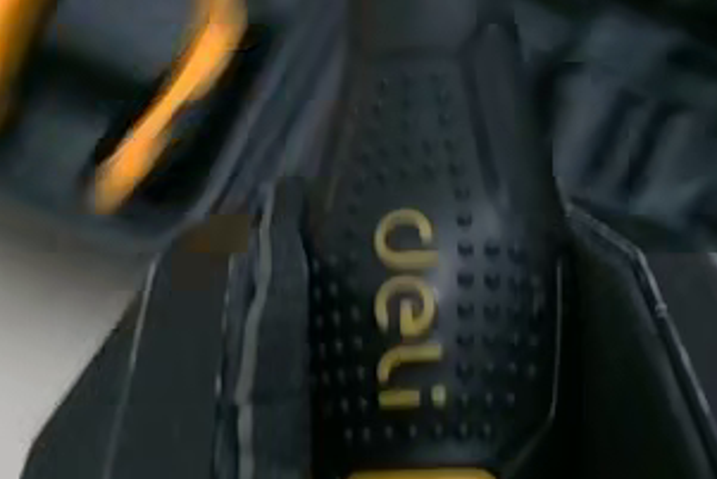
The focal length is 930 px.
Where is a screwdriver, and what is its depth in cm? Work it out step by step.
Pixel: (434, 229)
Endpoints: (310, 204), (555, 196)
Span in the image = sqrt((555 - 310)^2 + (204 - 196)^2) = 245 px
Physical span: about 2.1 cm
Depth = focal length * physical span / span in the image = 930 * 2.1 / 245 = 8.0 cm
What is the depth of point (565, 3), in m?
0.195
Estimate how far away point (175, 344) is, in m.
0.065
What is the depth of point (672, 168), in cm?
18.7
